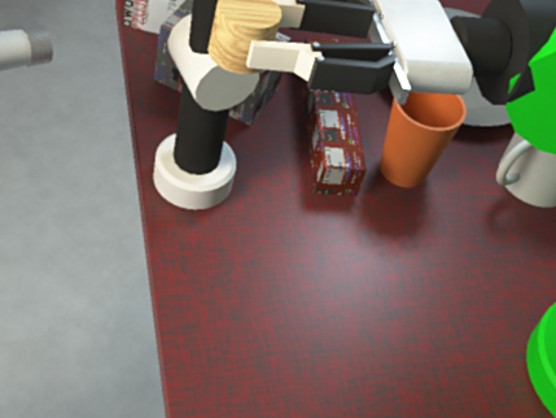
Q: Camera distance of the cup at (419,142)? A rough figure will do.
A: 916 millimeters.
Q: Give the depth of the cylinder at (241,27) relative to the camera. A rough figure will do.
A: 628 millimeters.
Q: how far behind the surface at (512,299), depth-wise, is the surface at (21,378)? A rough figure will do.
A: 825 millimeters.
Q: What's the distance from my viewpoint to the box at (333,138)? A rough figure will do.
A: 948 millimeters.
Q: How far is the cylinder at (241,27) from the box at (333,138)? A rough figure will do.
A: 334 millimeters.
